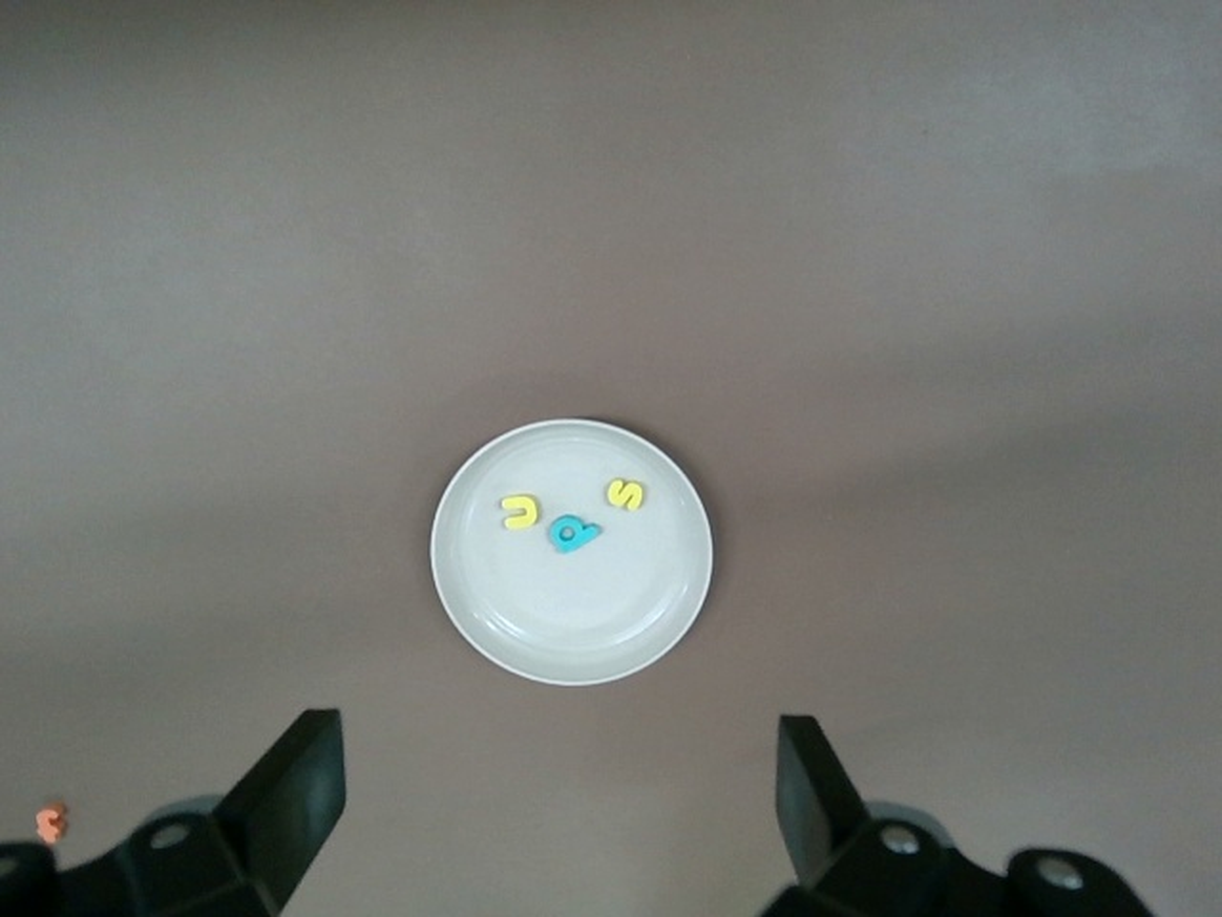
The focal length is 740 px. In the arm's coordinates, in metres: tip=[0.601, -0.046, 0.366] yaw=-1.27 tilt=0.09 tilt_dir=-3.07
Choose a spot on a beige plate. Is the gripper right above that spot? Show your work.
Beige plate: at (552, 627)
Spot straight below the gripper: (605, 443)
Offset right in the image: about -0.043 m
Offset up in the image: about -0.141 m
Image right, in the arm's axes = (cos(yaw), sin(yaw)) = (cos(-1.27), sin(-1.27)) = (0.296, -0.955)
Image up, in the arm's axes = (-sin(yaw), cos(yaw)) = (0.955, 0.296)
Move = offset right * image right + offset up * image up = -0.043 * (0.296, -0.955) + (-0.141) * (0.955, 0.296) = (-0.147, -0.001) m
Target = tip + move = (0.601, -0.046) + (-0.147, -0.001) = (0.454, -0.047) m
Distance to move = sqrt((-0.147)^2 + (-0.001)^2) = 0.147 m
Lined up (within 0.02 m)? 0.147 >= 0.02, so no
